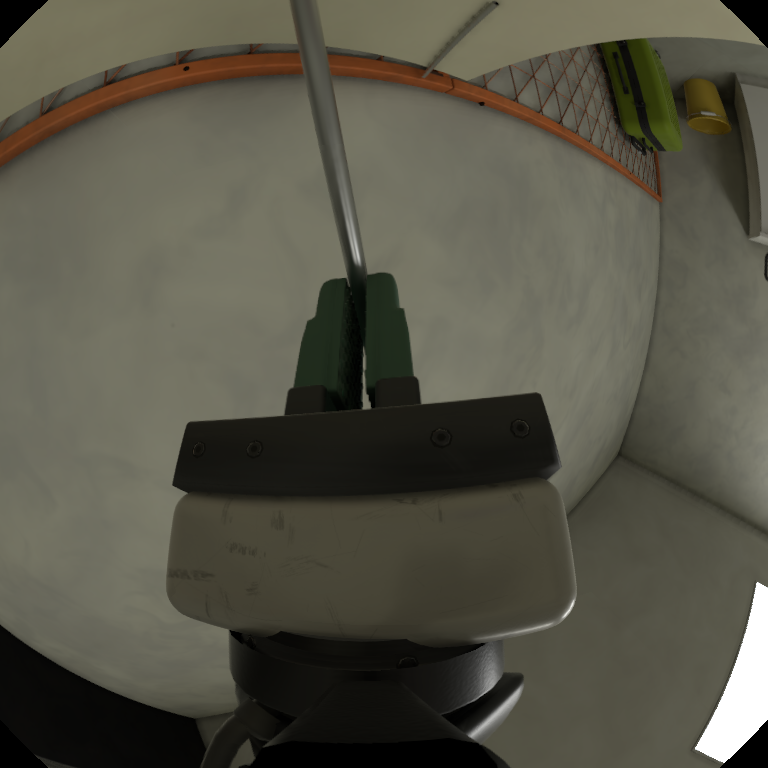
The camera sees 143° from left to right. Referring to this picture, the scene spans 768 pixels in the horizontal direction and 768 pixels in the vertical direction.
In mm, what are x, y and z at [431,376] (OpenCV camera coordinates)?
(90, -14, 575)

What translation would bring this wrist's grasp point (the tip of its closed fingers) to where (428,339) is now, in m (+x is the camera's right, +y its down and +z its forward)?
(0.087, -0.048, 0.413)

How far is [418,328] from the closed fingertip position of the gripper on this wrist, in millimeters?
404

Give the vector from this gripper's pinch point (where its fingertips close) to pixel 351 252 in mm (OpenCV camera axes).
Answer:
(-4, -16, -24)

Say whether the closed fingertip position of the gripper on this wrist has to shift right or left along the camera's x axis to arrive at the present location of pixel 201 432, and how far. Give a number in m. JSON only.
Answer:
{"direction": "left", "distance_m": 0.041}

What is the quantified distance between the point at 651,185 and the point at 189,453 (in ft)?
6.758

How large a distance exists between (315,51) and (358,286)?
0.088m

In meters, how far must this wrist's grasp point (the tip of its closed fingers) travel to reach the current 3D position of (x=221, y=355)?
0.321

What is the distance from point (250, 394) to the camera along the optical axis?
0.411m

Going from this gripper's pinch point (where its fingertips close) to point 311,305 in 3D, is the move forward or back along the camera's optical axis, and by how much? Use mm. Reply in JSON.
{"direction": "forward", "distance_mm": 286}

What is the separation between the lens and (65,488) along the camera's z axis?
277 millimetres

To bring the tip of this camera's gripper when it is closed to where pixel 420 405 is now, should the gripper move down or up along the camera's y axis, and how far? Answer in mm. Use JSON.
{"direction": "down", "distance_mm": 36}

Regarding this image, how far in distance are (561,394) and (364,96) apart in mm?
983

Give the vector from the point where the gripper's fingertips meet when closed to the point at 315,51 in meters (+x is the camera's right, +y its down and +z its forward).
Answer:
(-0.012, -0.065, -0.078)

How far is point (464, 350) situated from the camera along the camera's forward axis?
1.957ft

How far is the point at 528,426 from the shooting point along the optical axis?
6.2cm

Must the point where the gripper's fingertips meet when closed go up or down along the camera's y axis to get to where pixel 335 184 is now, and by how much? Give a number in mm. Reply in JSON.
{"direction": "up", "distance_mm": 34}

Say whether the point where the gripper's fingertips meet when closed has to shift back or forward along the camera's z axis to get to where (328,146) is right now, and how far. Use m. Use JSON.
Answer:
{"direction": "back", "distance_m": 0.053}

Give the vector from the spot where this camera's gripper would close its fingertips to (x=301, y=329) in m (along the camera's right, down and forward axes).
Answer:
(-0.108, -0.046, 0.291)

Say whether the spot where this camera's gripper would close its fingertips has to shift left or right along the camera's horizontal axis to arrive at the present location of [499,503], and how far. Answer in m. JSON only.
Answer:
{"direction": "right", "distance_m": 0.030}
